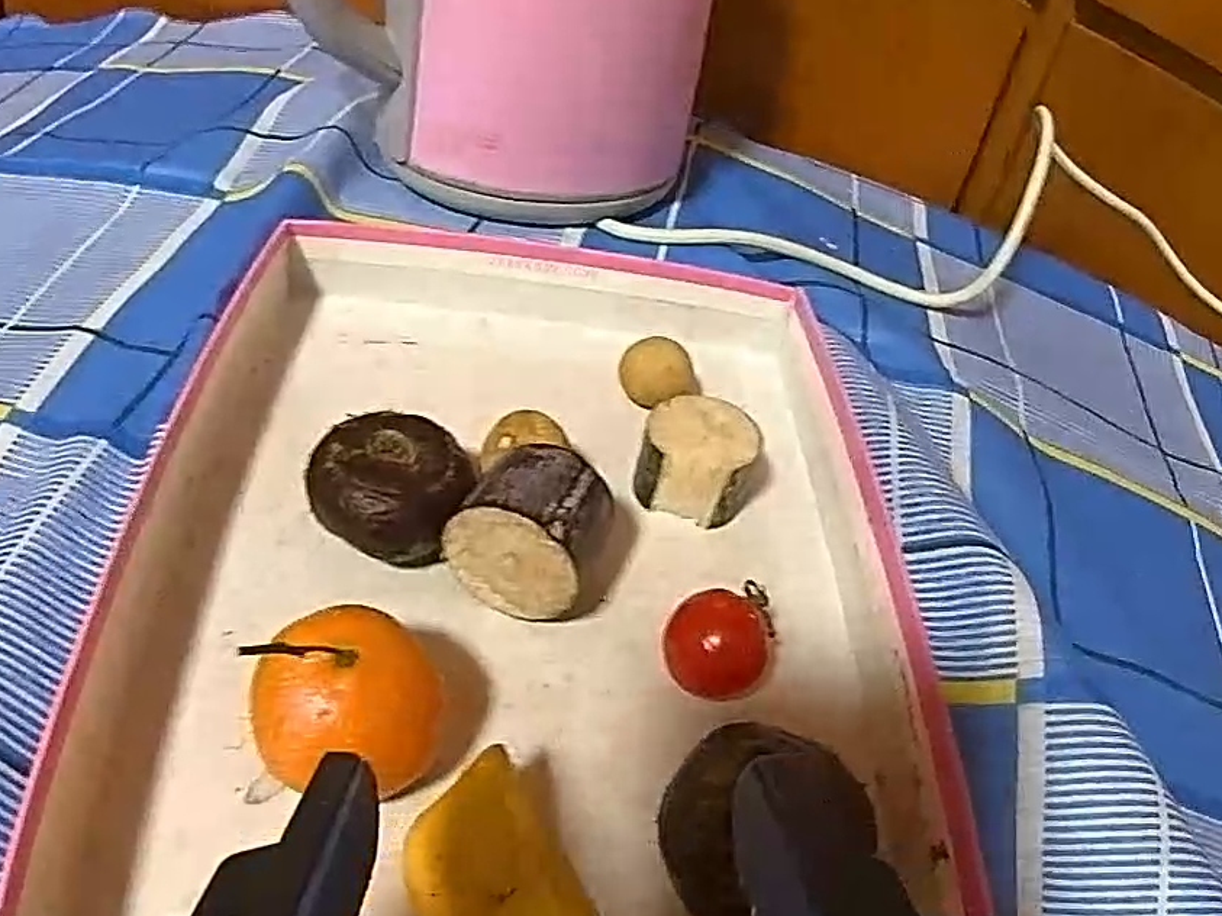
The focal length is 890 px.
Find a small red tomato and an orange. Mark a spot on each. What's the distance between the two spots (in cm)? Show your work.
Small red tomato: at (716, 642), depth: about 20.0 cm
Orange: at (351, 697), depth: about 16.2 cm
Difference in the image plane: about 7.5 cm
Depth difference = 20.0 - 16.2 = 3.8 cm
Total distance = sqrt(difference in the image plane^2 + depth difference^2) = sqrt(7.5^2 + 3.8^2) = 8.4 cm
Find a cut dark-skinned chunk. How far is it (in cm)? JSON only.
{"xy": [532, 531], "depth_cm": 19.8}
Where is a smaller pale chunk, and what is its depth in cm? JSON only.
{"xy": [702, 458], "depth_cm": 23.8}
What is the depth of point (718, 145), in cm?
43.4
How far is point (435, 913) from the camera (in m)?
0.151
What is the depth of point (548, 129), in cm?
32.8
